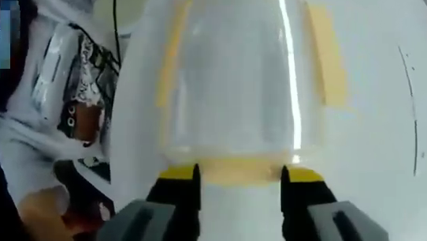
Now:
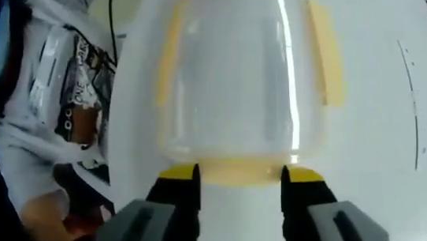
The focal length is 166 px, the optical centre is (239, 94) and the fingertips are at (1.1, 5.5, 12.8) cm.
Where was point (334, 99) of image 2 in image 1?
[333, 100]
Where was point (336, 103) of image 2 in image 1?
[335, 104]
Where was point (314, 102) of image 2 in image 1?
[314, 103]
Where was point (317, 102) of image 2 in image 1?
[317, 103]
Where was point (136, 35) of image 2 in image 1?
[140, 36]
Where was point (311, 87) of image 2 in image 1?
[311, 89]
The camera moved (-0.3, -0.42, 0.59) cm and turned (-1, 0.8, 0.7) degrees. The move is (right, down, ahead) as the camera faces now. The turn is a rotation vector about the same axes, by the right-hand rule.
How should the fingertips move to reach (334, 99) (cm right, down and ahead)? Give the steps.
In image 1: (333, 100)
Lens distortion: too large to triangulate
Estimated depth ≈ 19.1 cm
Right of the camera ≈ 12.3 cm
Down from the camera ≈ 0.7 cm
Offset = (right, down, depth) − fingertips = (12.3, 0.7, 19.1) − (1.1, 5.5, 12.8) = (11.2, -4.8, 6.3) cm
Would the fingertips close on that exact spot? no
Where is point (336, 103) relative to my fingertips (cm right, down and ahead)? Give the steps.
In image 1: (335, 104)
Lens distortion: too large to triangulate
Estimated depth ≈ 19.1 cm
Right of the camera ≈ 12.6 cm
Down from the camera ≈ 1.2 cm
Offset = (right, down, depth) − fingertips = (12.6, 1.2, 19.1) − (1.1, 5.5, 12.8) = (11.5, -4.3, 6.3) cm
Would the fingertips close on that exact spot? no
